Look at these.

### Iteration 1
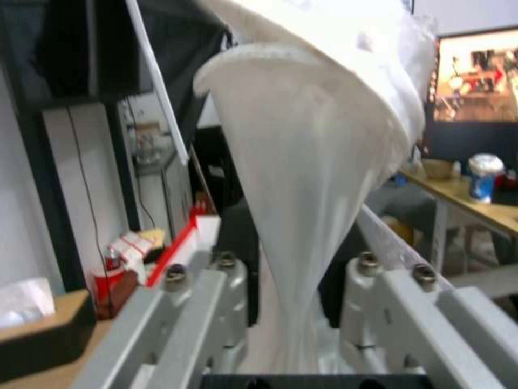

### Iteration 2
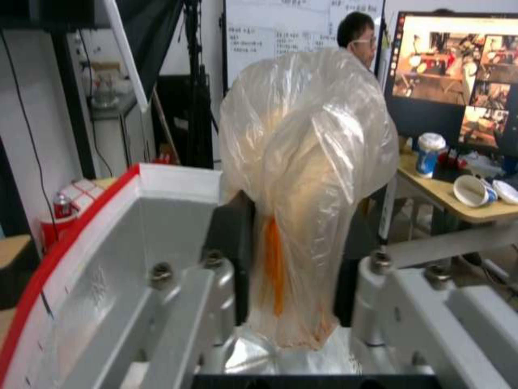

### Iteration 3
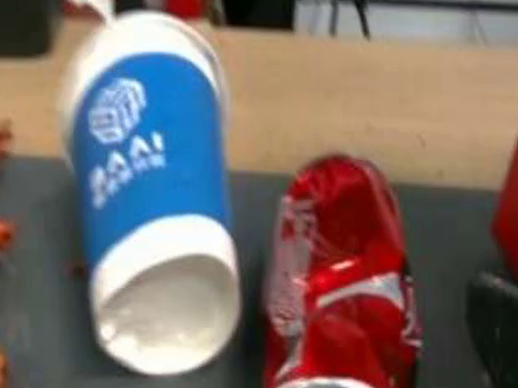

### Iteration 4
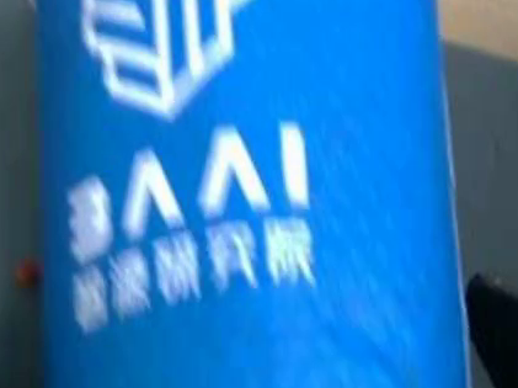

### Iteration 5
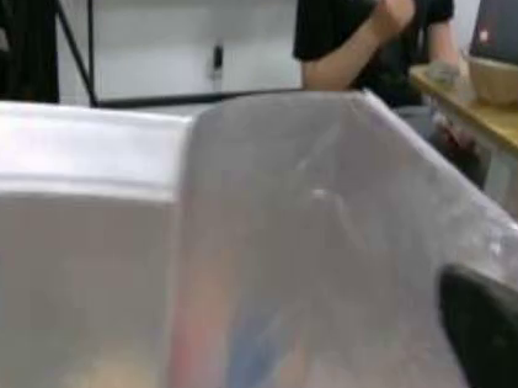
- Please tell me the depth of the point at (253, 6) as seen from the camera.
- around 107.8 in
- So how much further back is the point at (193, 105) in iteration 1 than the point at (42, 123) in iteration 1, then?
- around 17.7 in
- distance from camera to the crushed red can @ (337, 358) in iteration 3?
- around 7.7 in
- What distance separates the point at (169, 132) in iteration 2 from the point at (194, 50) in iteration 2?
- around 42.4 in
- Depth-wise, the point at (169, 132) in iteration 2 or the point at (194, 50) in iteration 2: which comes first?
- the point at (194, 50) in iteration 2
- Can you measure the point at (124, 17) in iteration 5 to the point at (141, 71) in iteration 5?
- around 7.6 in
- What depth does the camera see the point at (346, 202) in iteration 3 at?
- around 10.8 in
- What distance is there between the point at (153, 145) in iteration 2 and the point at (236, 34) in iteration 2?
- around 42.8 in
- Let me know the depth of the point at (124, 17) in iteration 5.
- around 99.7 in
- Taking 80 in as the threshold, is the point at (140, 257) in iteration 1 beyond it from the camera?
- no
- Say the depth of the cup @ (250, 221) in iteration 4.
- around 3.1 in
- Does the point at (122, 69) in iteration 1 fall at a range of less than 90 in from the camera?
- yes
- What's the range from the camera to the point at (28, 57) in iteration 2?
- around 33.6 in
